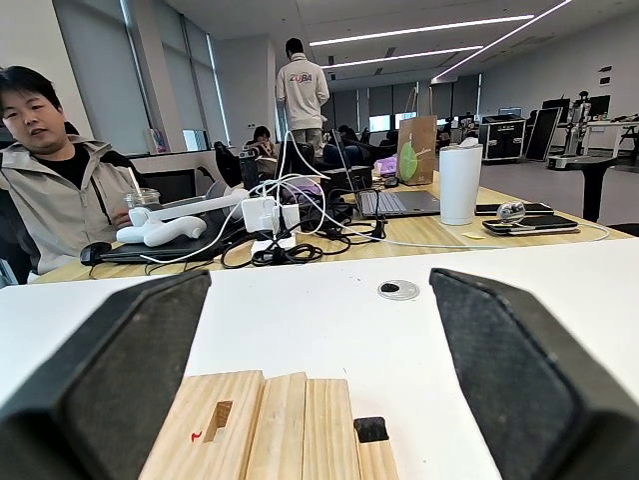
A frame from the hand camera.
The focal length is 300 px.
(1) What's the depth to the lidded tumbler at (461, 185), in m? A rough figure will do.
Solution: Around 0.66 m.
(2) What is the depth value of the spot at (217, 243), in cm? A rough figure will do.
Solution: I'd estimate 68 cm.
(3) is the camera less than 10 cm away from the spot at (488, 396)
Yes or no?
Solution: Yes.
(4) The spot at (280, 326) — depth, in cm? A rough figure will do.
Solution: Looks like 38 cm.
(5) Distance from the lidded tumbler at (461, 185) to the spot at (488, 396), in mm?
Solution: That's roughly 682 mm.
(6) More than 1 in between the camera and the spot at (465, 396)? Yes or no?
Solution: Yes.
